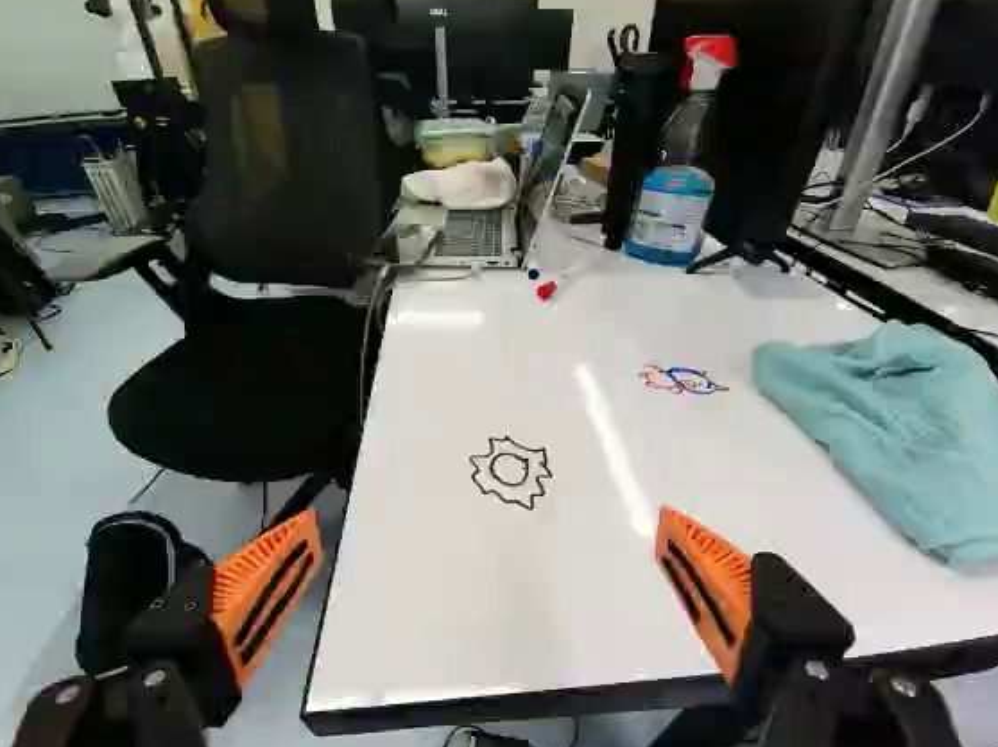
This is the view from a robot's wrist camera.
Verify: width of the black gear-like drawing at <511, 470> > 1 inch? Write 1 for yes and 0 for no.
Answer:
1
What's the distance between the black gear-like drawing at <511, 470> and the red cap at <547, 291>?
Answer:
Around 13 inches, point to point.
What's the straight distance from the laptop at <475, 237> over to the white table at <455, 645>?
Answer:
Roughly 25 inches.
Depth estimate for the spray bottle at <672, 215>, please.
Answer:
24 inches from the camera.
